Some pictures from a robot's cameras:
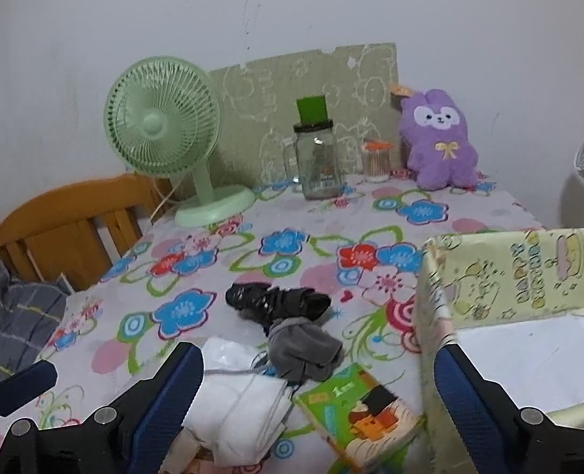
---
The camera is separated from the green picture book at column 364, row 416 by 18 cm.
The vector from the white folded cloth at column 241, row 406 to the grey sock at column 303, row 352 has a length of 6 cm.
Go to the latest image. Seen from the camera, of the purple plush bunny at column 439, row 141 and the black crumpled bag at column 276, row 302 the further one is the purple plush bunny.
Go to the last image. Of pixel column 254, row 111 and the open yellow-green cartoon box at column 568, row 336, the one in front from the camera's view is the open yellow-green cartoon box at column 568, row 336.
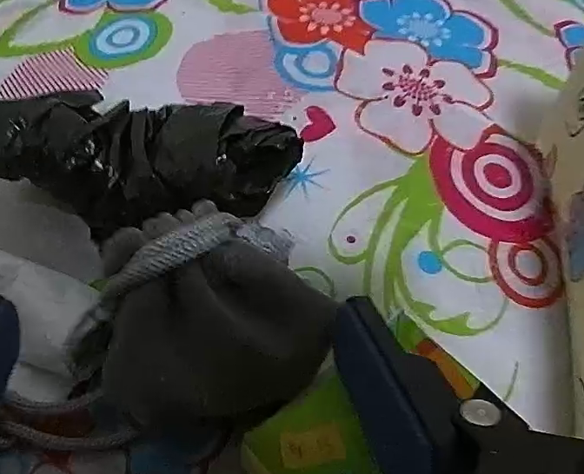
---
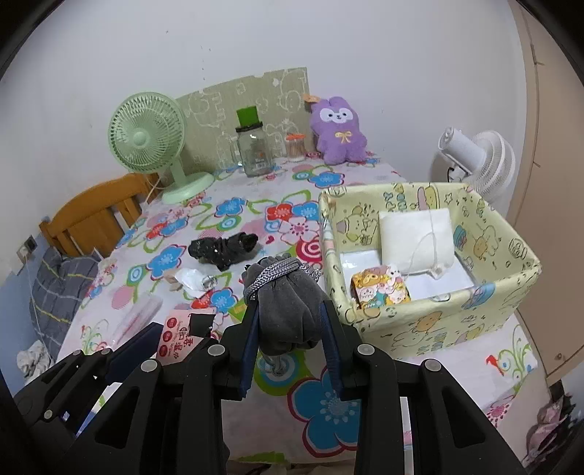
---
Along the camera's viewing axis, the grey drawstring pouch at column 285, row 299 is 11 cm out.
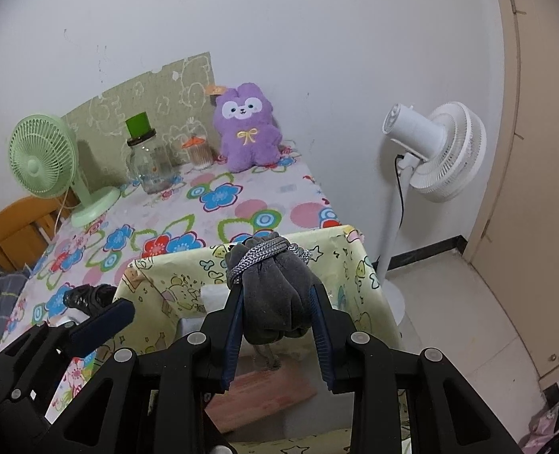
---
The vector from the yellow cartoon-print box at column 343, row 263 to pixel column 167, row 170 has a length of 48 cm.
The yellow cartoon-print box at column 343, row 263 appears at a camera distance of 19 cm.
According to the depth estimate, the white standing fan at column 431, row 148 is 50 cm from the camera.
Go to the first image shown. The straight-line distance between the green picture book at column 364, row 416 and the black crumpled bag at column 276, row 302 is 15 cm.
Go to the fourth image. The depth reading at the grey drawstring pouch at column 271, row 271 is 12 cm.
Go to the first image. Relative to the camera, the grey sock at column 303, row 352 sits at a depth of 23 cm.
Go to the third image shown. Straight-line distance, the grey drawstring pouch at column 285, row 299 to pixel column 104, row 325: 35 cm.
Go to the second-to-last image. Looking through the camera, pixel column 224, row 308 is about 26 cm away.
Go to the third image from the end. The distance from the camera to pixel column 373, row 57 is 23 cm.
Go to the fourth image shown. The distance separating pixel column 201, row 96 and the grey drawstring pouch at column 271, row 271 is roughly 58 cm.
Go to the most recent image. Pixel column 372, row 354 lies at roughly 7 cm from the camera.
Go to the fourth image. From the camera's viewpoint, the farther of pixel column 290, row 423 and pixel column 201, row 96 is pixel column 201, row 96.
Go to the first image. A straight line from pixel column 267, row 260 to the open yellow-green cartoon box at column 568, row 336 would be 36 cm long.
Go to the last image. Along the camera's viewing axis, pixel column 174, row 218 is 42 cm out.
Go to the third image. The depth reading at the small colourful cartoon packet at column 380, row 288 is 20 cm.
